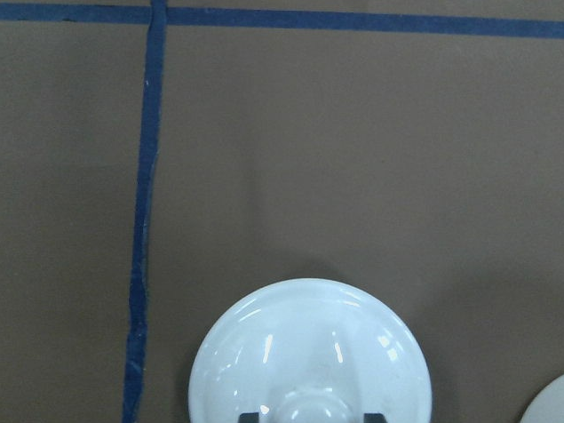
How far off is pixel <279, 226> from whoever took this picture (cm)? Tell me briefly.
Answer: That's 20.8 centimeters.
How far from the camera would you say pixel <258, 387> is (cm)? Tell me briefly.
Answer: It's 18.8 centimeters away.
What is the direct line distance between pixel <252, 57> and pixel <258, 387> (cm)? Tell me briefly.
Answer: Close to 16.2 centimeters.
